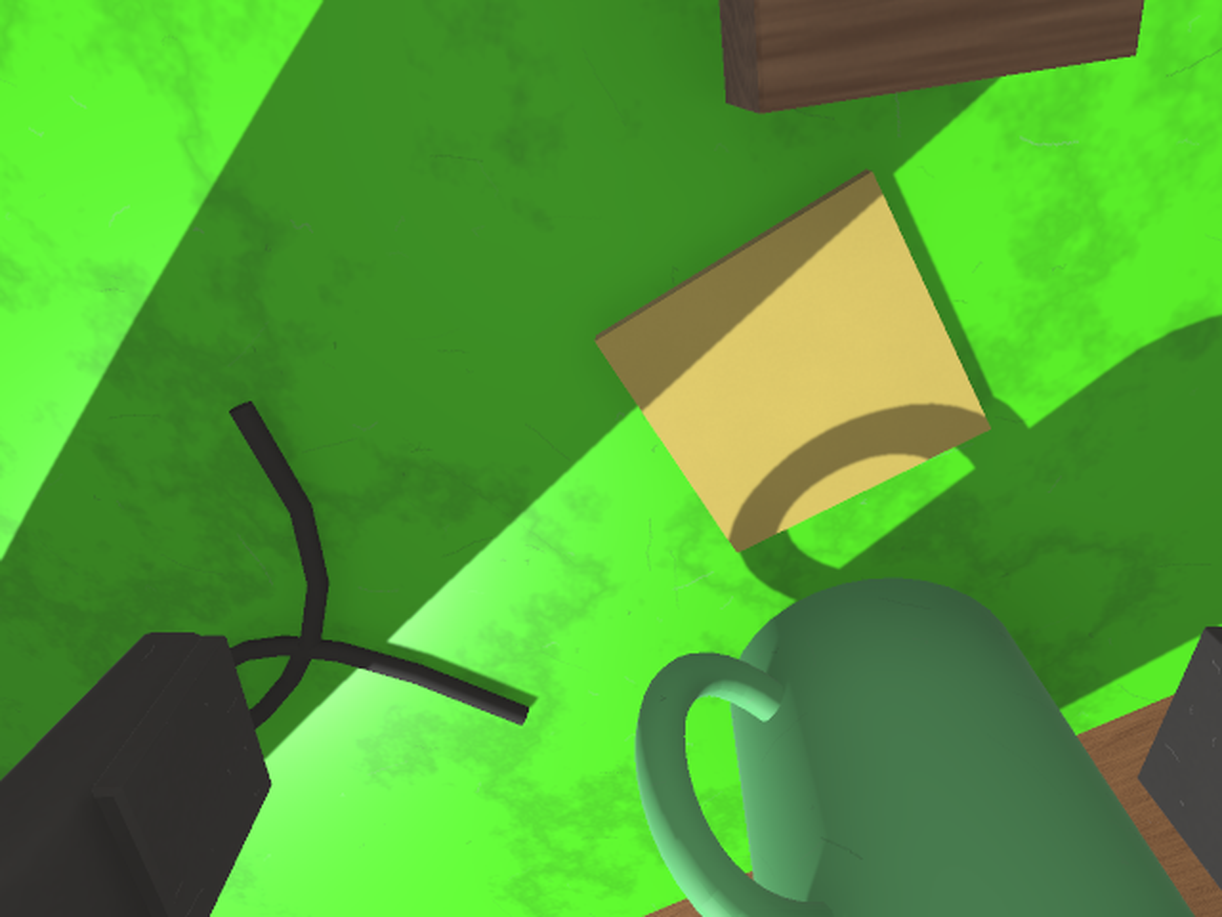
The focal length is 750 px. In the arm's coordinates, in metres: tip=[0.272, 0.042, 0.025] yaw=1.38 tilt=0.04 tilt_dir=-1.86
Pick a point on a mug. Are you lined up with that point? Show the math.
Mug: at (892, 772)
Where the gripper would land: (675, 380)
Error right in the picture ≈ 0.041 m
Error up in the picture ≈ -0.059 m
Picture right, in the arm's axes = (cos(yaw), sin(yaw)) = (cos(1.38), sin(1.38)) = (0.190, 0.982)
Picture up, in the arm's axes = (-sin(yaw), cos(yaw)) = (-0.982, 0.190)
Move = error right * picture right + error up * picture up = 0.041 * (0.190, 0.982) + (-0.059) * (-0.982, 0.190) = (0.066, 0.029) m
Goal = tip + move = (0.272, 0.042) + (0.066, 0.029) = (0.338, 0.071) m
Length of the move = sqrt(0.066^2 + 0.029^2) = 0.072 m
Lined up (within 0.02 m)? 0.072 >= 0.02, so no
